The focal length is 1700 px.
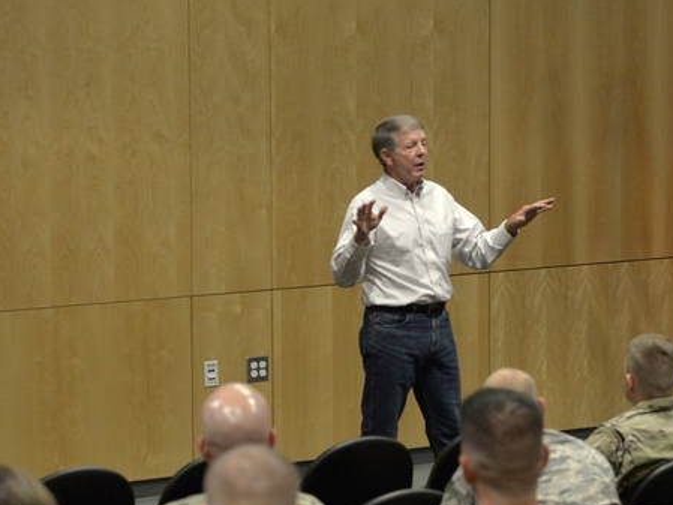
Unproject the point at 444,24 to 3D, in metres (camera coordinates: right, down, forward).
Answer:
(0.55, -1.16, 8.70)

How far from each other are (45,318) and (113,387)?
486 mm

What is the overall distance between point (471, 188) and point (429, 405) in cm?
167

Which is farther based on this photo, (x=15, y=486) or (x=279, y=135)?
(x=279, y=135)

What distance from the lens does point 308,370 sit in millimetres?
8626

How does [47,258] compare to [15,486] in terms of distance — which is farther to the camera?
[47,258]

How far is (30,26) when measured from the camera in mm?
7834

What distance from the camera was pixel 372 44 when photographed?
28.1ft

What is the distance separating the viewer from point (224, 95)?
27.1 feet

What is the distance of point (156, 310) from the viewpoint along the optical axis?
325 inches

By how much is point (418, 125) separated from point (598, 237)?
80.5 inches

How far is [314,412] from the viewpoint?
8.64 meters

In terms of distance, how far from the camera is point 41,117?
7.88 m

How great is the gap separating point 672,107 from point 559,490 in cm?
477

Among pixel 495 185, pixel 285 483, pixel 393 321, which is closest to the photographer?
pixel 285 483

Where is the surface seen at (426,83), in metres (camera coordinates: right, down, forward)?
(0.46, -0.86, 8.68)

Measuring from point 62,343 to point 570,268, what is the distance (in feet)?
9.28

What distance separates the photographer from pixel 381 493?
5770 mm

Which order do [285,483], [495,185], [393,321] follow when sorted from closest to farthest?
[285,483] → [393,321] → [495,185]

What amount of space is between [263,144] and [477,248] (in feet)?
4.47

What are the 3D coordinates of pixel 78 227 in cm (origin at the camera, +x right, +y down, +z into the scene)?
(-122, -12, 802)

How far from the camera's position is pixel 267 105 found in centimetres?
836

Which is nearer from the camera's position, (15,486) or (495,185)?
(15,486)
